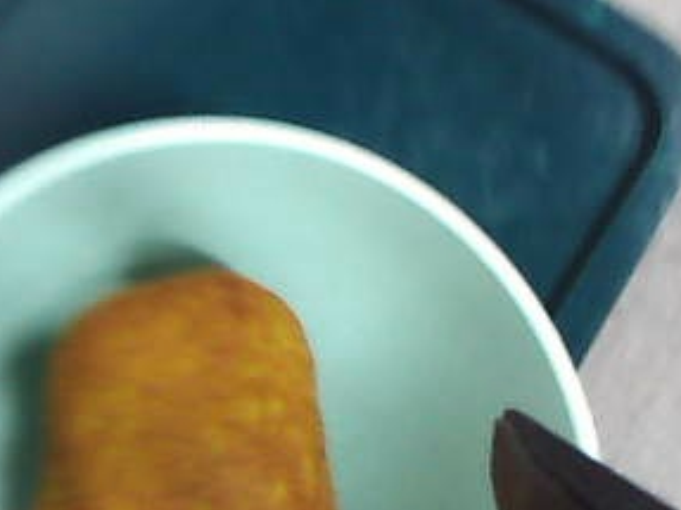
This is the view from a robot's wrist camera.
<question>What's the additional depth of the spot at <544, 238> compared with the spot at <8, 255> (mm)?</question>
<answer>roughly 60 millimeters</answer>
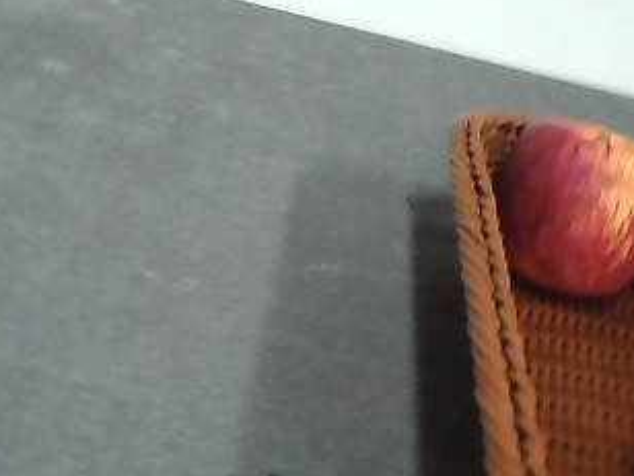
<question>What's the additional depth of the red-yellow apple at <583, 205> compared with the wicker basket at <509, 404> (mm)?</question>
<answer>roughly 126 millimeters</answer>
